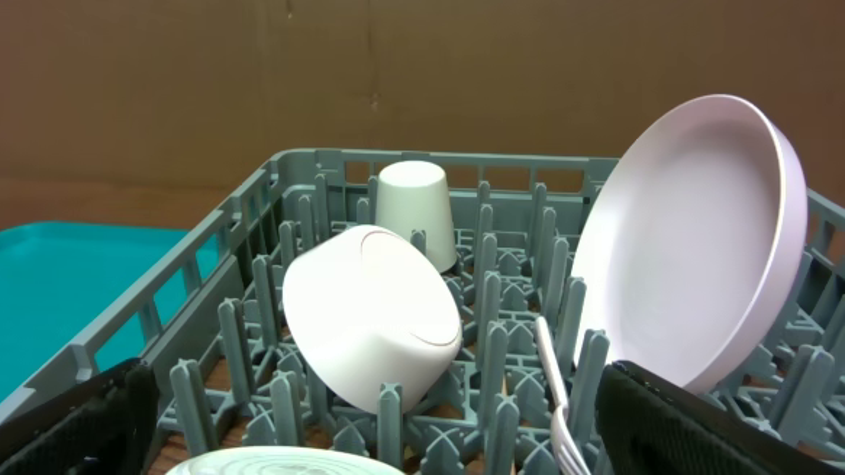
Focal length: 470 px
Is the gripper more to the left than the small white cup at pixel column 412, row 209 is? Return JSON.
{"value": true}
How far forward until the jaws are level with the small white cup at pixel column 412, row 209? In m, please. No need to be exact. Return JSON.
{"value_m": 0.28}
